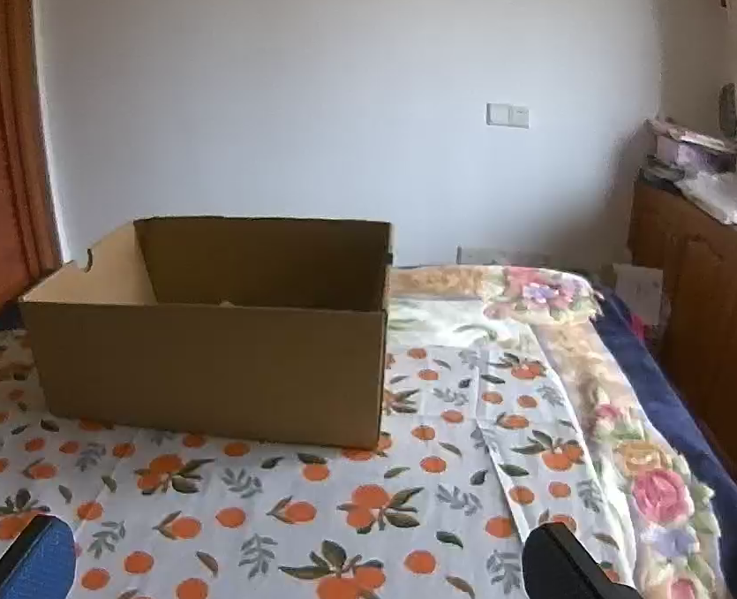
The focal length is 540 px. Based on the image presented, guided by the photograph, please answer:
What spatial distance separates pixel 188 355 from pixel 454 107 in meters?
1.867

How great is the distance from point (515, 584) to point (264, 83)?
2039mm

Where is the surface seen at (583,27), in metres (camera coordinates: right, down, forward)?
(0.875, -1.087, 1.848)

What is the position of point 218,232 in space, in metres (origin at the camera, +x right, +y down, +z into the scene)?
(-0.165, -0.076, 0.587)

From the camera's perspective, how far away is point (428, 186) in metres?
2.141

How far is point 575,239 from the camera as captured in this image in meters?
2.192

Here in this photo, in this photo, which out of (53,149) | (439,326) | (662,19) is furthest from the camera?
(53,149)

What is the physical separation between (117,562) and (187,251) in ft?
1.251

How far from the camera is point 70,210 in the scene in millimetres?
2197

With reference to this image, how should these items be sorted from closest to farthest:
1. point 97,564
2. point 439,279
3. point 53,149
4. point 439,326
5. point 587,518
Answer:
1. point 97,564
2. point 587,518
3. point 439,326
4. point 439,279
5. point 53,149

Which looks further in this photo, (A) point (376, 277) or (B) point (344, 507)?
(A) point (376, 277)

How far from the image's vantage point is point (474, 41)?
1.902 metres

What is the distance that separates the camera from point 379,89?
199.4 cm

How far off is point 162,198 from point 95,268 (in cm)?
183.0

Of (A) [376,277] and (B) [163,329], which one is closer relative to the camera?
(B) [163,329]

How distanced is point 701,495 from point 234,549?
0.742m

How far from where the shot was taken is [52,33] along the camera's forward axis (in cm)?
185.9

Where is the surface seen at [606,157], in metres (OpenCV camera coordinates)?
(0.990, -0.599, 2.045)

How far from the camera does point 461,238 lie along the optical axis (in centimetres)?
222.1

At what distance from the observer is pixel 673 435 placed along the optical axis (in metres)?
0.843

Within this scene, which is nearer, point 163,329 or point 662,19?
point 163,329

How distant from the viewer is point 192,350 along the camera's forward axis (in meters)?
0.383

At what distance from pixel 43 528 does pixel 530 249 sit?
89.88 inches
